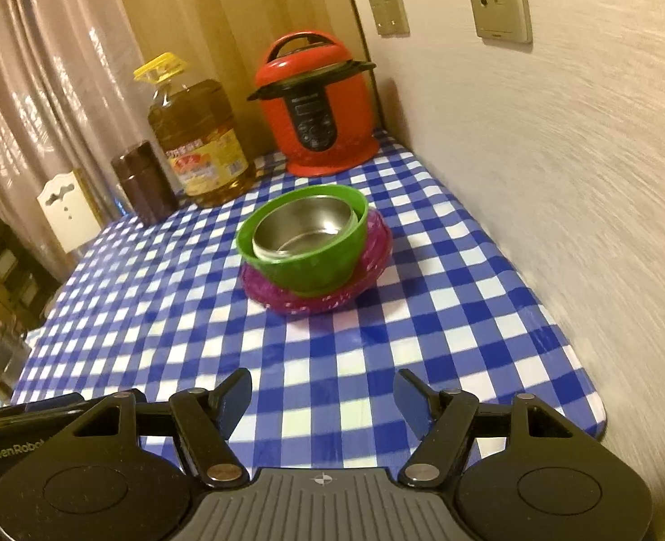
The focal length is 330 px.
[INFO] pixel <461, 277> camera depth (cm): 37.2
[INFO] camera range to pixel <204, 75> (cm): 67.3
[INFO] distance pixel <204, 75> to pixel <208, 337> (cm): 64.0
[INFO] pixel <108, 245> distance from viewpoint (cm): 74.3
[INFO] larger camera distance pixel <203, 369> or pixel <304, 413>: pixel <203, 369>
